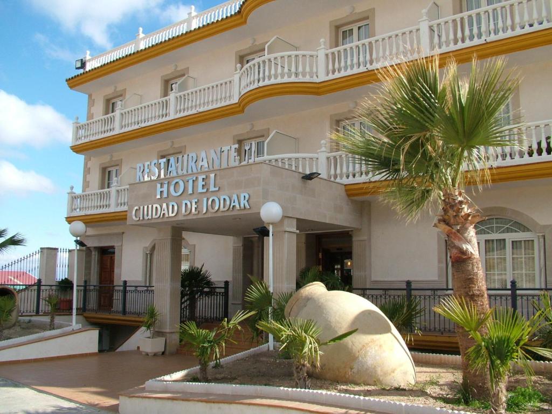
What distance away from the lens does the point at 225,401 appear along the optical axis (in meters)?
7.80

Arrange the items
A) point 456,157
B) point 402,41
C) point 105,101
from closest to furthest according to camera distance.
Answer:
point 456,157 → point 402,41 → point 105,101

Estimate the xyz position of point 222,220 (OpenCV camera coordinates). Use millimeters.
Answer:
(-1363, 349, 13523)

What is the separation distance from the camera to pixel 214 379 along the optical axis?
30.9ft

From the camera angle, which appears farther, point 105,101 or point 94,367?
point 105,101

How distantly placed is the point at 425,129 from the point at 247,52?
12672 mm

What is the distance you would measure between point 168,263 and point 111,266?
9.37 m

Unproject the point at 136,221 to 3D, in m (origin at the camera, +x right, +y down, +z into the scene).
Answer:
(-3.76, 0.38, 14.29)

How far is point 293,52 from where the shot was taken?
15375mm

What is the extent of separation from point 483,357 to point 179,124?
15062 mm

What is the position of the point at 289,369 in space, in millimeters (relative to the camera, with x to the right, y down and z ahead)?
(239, 2935, 9609)

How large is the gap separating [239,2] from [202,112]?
424 cm

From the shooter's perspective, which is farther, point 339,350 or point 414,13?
point 414,13

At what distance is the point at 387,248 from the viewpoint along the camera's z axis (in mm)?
15414

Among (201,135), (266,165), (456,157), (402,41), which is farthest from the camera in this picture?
(201,135)

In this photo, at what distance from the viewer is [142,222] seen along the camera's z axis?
14227 mm

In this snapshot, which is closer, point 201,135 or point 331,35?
point 331,35

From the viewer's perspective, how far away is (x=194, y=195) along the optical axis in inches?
513

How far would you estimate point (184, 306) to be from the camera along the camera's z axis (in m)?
17.3

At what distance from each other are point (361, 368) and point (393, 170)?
10.8ft

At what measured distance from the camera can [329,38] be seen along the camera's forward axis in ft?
55.7

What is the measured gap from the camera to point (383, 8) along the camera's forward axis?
16.1m

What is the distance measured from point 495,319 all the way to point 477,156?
2979 mm
